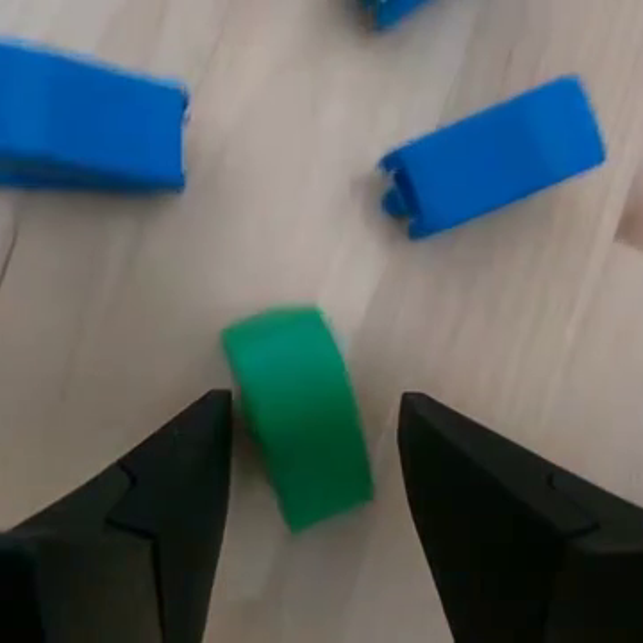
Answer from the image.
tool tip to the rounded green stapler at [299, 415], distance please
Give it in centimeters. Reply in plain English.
The rounded green stapler at [299, 415] sits 1.5 cm from the gripper's fingertips.
